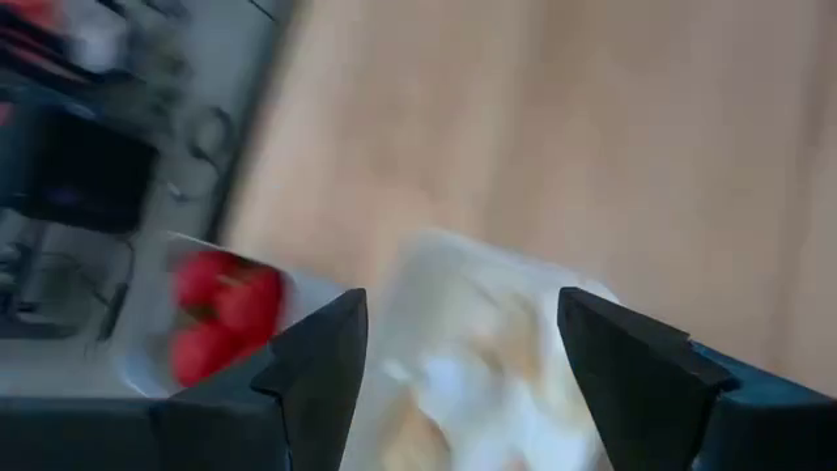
- With 0.1 m more along my pointing direction, would I still be short of the red fruit at (x=199, y=283)?
[a] No
[b] Yes
- b
- How far must the arm move sideways so the gripper is aligned with the red fruit at (x=199, y=283)?
[a] right: 0.212 m
[b] left: 0.212 m
- b
